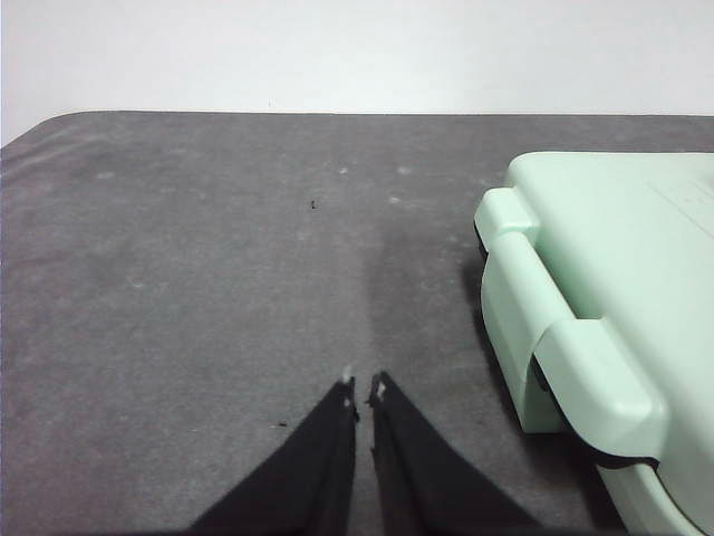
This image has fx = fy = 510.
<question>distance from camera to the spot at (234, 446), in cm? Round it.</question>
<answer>That's 24 cm.</answer>
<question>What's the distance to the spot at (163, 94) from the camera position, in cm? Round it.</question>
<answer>I'd say 67 cm.</answer>
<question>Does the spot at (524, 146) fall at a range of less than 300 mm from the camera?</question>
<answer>No.</answer>
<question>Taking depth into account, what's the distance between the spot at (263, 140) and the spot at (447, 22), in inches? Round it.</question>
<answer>approx 11 in</answer>
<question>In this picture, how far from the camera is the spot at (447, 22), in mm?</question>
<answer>641 mm.</answer>
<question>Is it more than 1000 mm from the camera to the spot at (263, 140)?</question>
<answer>No.</answer>
